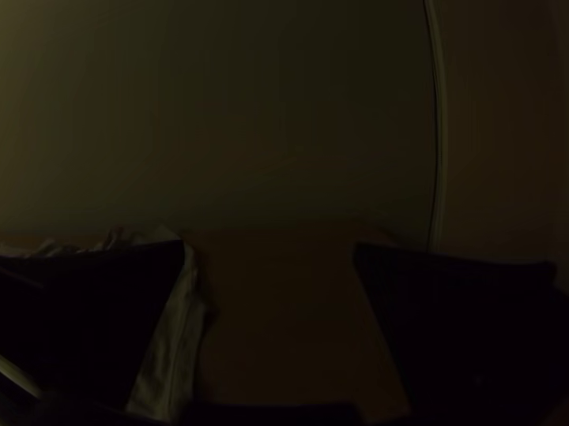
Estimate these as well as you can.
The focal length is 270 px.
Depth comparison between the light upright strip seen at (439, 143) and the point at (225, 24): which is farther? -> The light upright strip seen at (439, 143)
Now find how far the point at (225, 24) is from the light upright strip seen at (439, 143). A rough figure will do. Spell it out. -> Sixty-two centimetres
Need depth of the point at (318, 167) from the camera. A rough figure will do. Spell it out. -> Sixty centimetres
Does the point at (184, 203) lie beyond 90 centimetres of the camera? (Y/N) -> N
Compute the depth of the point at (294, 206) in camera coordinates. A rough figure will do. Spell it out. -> Sixty-two centimetres
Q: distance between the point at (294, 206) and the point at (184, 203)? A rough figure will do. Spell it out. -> Twenty-five centimetres
